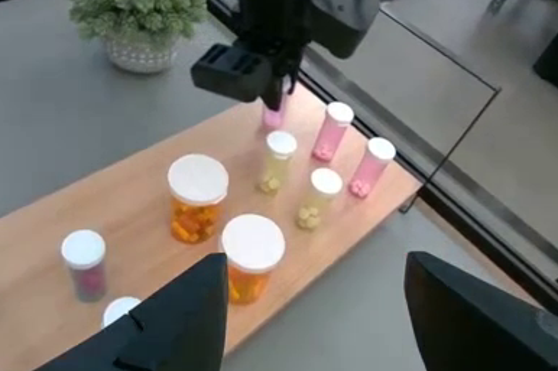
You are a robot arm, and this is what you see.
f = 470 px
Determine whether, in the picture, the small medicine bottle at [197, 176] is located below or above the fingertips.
above
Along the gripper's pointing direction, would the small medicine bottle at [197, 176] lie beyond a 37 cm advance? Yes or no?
no
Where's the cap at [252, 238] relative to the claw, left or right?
left
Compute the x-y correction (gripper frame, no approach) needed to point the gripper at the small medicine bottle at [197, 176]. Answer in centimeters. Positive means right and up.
(-7.6, -5.1)
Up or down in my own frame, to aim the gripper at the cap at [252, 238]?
down
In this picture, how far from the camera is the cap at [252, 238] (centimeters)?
33.3
